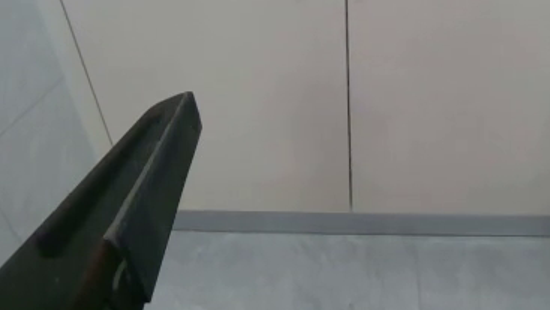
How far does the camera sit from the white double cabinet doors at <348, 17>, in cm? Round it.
66
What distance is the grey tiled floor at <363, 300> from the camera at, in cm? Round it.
88
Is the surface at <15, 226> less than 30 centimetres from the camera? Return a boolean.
False
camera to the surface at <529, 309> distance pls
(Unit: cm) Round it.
82
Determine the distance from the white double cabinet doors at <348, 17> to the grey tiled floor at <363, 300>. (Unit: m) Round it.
0.51
